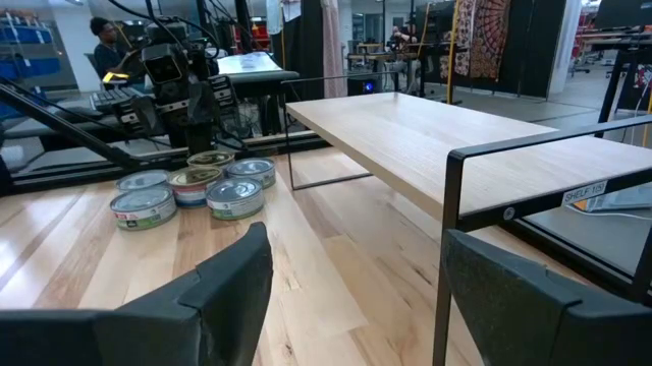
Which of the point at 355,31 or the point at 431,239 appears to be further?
the point at 355,31

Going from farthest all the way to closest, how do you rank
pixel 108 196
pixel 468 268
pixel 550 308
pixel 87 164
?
pixel 87 164, pixel 108 196, pixel 468 268, pixel 550 308

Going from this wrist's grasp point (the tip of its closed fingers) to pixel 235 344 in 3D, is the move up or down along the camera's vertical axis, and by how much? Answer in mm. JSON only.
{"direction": "down", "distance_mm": 17}

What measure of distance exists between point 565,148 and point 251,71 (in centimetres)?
103.2

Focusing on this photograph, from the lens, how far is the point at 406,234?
42.8cm

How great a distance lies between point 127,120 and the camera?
503 mm

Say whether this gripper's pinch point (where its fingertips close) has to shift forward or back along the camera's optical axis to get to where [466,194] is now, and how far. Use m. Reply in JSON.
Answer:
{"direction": "forward", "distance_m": 0.082}

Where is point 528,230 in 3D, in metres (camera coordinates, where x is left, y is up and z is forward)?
(-0.234, -0.052, 0.388)

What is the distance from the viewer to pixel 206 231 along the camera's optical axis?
45.7 cm

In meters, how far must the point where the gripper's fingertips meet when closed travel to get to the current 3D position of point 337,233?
0.329

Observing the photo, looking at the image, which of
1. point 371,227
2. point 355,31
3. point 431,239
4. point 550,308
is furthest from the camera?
point 355,31

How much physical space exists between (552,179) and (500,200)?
2.13 inches

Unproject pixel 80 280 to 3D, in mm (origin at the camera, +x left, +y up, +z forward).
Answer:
(283, -106, 368)

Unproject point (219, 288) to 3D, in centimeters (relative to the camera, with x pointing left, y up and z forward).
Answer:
(2.2, -2.0, 6.5)

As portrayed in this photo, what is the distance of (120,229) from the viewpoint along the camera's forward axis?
474 mm

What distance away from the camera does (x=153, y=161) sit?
2.239 feet

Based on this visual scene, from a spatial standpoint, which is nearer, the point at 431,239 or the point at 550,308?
the point at 550,308

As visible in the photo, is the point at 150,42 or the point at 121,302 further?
the point at 150,42

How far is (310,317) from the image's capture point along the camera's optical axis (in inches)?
11.95

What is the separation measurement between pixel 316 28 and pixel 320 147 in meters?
2.312

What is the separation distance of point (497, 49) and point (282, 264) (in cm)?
471.1

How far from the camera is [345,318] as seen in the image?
300mm

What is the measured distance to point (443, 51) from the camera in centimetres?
355.8

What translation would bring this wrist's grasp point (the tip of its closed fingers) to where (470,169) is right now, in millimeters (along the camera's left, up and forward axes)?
(-86, 30, 119)

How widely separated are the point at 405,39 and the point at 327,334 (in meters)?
3.875

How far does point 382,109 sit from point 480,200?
275mm

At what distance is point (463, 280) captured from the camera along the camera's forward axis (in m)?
0.092
